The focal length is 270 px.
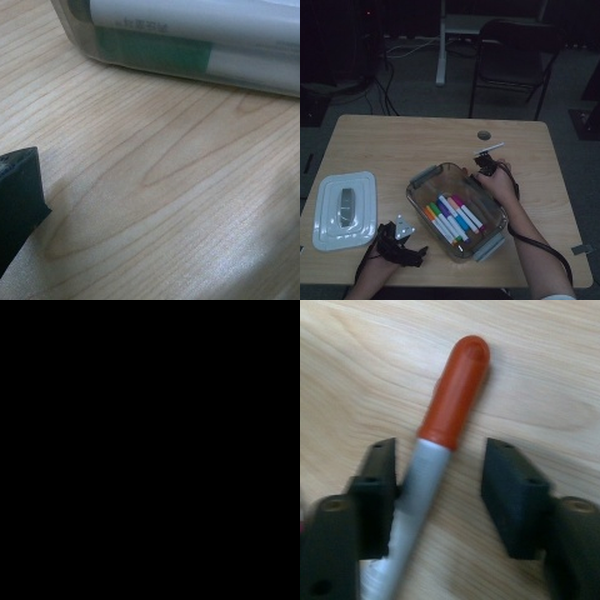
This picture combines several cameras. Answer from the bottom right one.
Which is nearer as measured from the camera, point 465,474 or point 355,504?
point 355,504

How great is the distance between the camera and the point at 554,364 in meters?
0.117

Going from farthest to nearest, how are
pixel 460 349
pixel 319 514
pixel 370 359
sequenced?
pixel 370 359 > pixel 460 349 > pixel 319 514

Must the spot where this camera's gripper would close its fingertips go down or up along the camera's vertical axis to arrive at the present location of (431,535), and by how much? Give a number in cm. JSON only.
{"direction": "down", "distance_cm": 3.0}

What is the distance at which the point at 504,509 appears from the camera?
8.1 centimetres

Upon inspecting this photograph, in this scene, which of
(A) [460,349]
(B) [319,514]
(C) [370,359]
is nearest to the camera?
(B) [319,514]

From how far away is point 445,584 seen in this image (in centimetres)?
11.0

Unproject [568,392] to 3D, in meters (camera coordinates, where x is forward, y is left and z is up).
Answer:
(0.114, -0.046, 0.023)

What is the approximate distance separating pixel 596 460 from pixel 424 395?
0.243 ft

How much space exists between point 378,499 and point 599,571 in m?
0.051

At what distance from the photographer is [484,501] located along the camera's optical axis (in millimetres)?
110

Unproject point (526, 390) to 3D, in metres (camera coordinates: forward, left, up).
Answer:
(0.117, -0.031, 0.025)

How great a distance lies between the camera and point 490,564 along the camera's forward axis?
0.108 metres

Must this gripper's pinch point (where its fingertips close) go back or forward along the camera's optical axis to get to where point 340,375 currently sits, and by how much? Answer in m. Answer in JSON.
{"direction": "forward", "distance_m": 0.023}

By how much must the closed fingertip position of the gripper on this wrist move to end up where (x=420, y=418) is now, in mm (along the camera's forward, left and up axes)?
(11, 7, 21)

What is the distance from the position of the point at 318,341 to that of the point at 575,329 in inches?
4.99

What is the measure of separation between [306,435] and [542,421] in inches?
4.43

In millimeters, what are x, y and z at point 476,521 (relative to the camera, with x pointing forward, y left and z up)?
(112, -10, -29)

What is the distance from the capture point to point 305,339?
14.4cm

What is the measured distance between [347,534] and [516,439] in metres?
0.079

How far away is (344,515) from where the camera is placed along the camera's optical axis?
0.209 ft

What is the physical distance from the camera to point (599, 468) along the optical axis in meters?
0.108

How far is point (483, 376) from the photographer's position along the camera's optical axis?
115 millimetres

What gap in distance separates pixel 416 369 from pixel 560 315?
0.212ft

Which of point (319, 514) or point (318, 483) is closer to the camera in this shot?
point (319, 514)

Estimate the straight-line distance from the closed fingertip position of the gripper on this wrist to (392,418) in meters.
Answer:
0.033

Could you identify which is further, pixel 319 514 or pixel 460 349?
pixel 460 349
